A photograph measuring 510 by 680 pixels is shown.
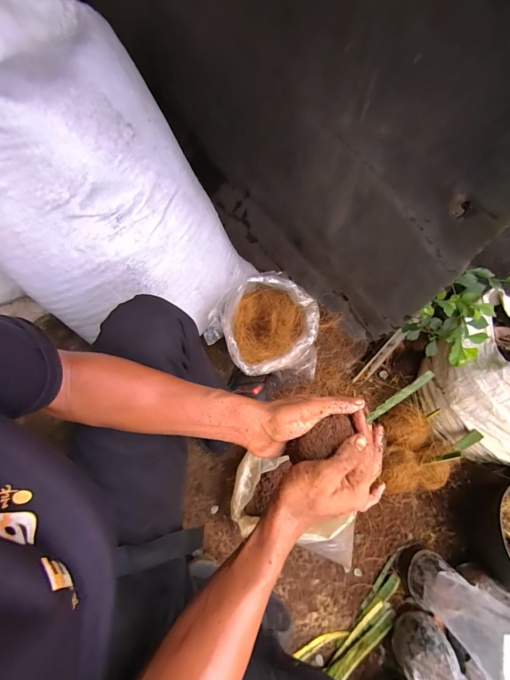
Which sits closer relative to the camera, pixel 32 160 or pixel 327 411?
pixel 327 411

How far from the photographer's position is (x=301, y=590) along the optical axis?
2.080 ft

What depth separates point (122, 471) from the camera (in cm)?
38.2

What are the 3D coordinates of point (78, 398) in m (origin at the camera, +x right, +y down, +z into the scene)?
(-0.181, 0.059, 0.315)

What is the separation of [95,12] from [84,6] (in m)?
0.02

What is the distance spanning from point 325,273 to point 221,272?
27.2 cm

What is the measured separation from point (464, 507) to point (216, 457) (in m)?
0.62

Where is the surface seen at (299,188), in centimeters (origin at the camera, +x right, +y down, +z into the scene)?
(11.0, -37.0, 70.0)

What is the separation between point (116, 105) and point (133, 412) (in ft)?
1.65

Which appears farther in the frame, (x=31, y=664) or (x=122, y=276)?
(x=122, y=276)

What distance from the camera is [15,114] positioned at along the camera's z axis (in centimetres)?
41.4

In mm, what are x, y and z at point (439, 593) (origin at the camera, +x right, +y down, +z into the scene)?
(324, 440, 521)

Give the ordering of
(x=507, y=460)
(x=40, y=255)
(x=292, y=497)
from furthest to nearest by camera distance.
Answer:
1. (x=507, y=460)
2. (x=40, y=255)
3. (x=292, y=497)

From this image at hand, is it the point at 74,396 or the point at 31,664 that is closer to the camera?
the point at 31,664

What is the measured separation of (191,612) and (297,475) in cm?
15.4

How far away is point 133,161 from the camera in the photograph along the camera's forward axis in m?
0.50

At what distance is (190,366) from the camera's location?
17.14 inches

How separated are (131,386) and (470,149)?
0.50m

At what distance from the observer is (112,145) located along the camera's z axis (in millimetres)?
479

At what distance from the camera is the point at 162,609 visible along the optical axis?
36.9 cm

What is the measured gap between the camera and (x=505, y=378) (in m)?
0.55

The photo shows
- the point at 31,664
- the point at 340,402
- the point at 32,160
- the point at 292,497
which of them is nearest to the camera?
the point at 31,664

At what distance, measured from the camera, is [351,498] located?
277 millimetres
